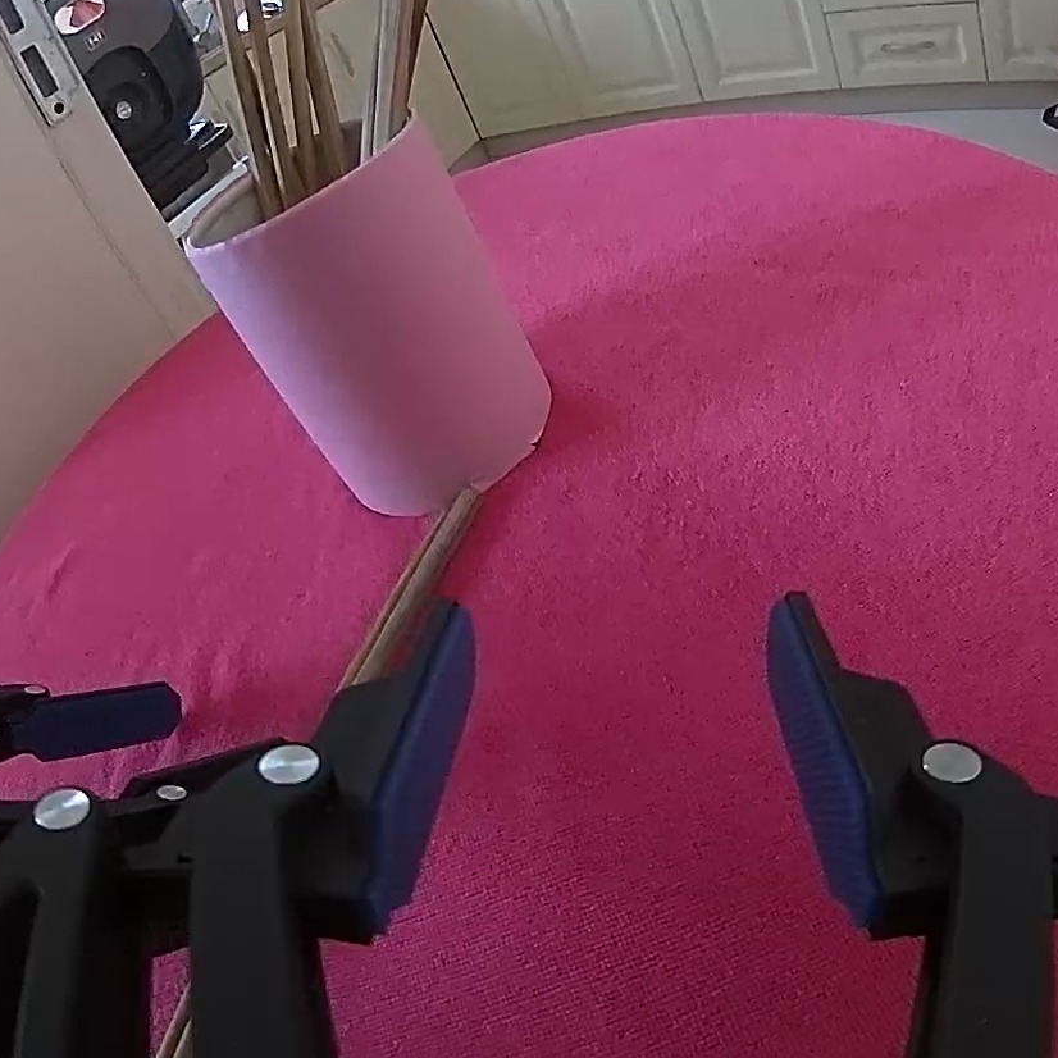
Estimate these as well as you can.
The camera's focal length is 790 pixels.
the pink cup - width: 2.9 inches.
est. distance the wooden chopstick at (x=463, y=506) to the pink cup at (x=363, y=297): 2.9 inches.
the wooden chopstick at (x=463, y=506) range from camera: 9.5 inches.
